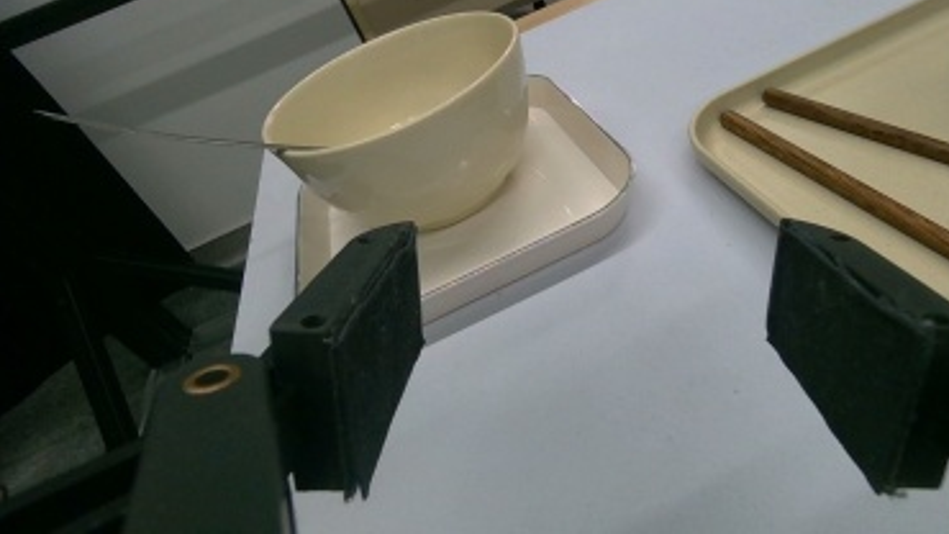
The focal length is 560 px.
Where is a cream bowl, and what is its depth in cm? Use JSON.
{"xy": [452, 62], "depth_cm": 29.3}
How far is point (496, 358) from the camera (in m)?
0.20
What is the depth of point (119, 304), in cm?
116.4
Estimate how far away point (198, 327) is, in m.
1.32
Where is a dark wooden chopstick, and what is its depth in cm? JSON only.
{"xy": [875, 129], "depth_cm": 21.7}
